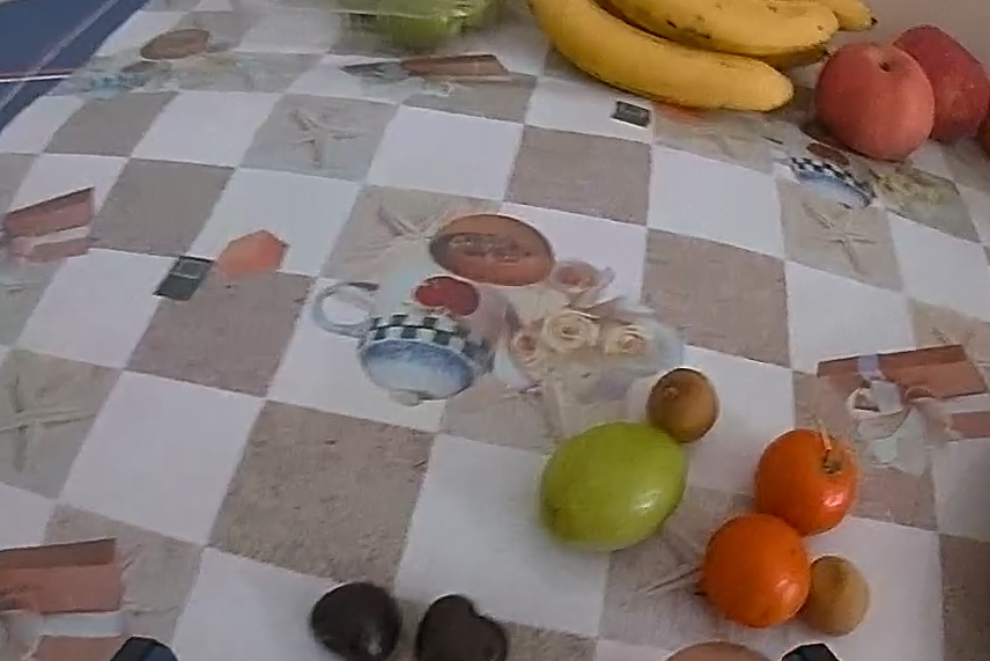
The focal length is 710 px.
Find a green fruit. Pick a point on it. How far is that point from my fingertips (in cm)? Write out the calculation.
Where the fingertips would meet: at (468, 620), depth ≈ 13.1 cm
Green fruit: at (612, 486), depth ≈ 20.8 cm
Ahead = object depth - fingertip depth = 20.8 - 13.1 = 7.7 cm
Right of the fingertips ≈ 4.2 cm
Down from the fingertips ≈ -2.0 cm
Straight-line distance = √(ahead² + right² + down²) = √(7.7² + 4.2² + (-2.0)²) = 9.0 cm
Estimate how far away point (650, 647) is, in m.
0.214
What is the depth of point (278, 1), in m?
0.374
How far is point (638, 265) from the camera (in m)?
0.294
